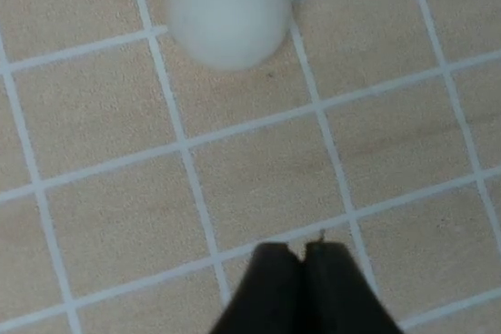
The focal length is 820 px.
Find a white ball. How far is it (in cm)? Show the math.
Location: (228, 6)
Endpoints: (168, 7), (290, 7)
Span in the image = 290 − 168 = 122 px
Actual span ≈ 3.8 cm
Depth = focal length × actual span ÷ span in the image = 820 × 3.8 ÷ 122 = 25.5 cm
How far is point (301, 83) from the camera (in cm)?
28.1
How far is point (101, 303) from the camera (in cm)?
26.1
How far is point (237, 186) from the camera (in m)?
0.273
